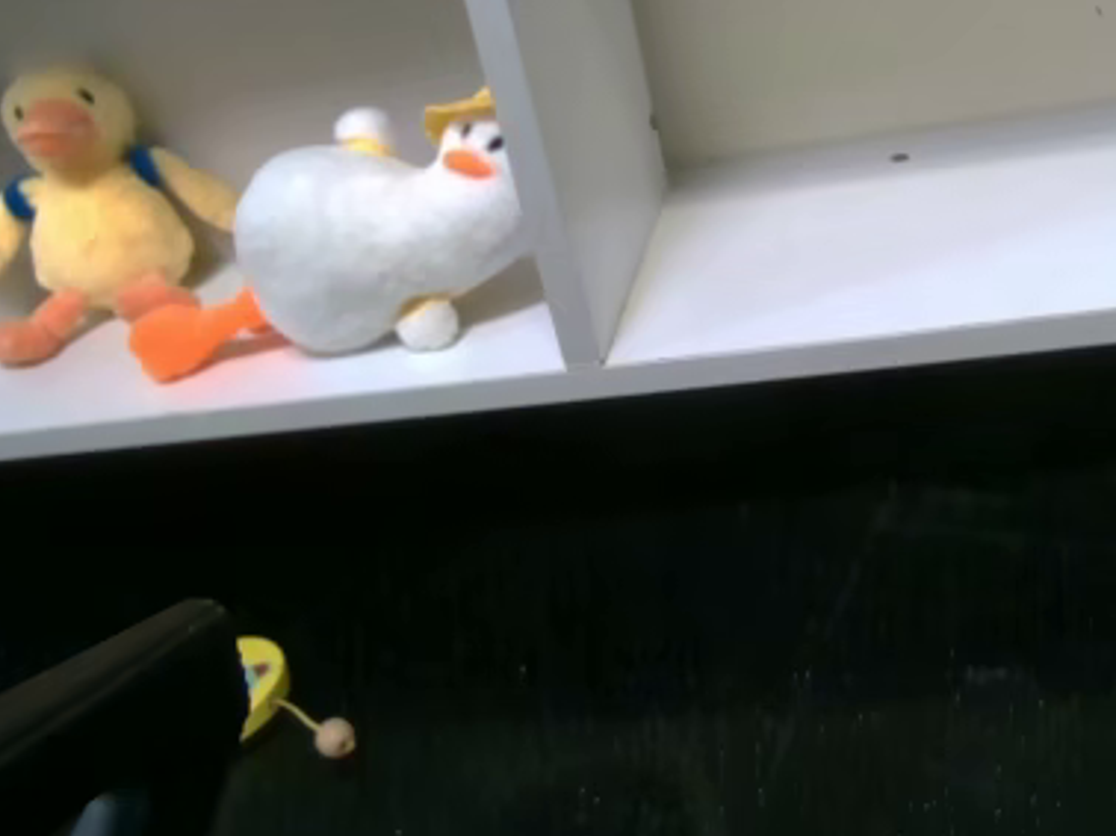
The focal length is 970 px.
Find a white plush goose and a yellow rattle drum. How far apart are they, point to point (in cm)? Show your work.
White plush goose: pixel (355, 237), depth ≈ 33.6 cm
Yellow rattle drum: pixel (273, 683), depth ≈ 33.8 cm
Gap across the image ≈ 15.9 cm
Depth gap = 33.8 − 33.6 = 0.2 cm
Distance = √(gap across the image² + depth gap²) = √(15.9² + 0.2²) = 15.9 cm
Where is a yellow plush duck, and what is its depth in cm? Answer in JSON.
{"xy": [75, 205], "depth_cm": 42.3}
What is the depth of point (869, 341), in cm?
30.6
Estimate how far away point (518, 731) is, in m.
0.308
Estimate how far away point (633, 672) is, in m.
0.320
